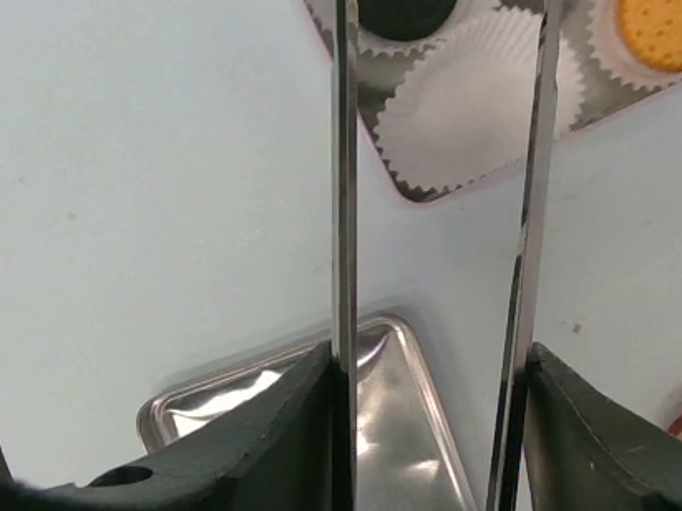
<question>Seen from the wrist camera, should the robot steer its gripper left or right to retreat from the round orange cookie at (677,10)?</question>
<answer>left</answer>
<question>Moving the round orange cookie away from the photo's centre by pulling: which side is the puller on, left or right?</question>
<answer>right</answer>
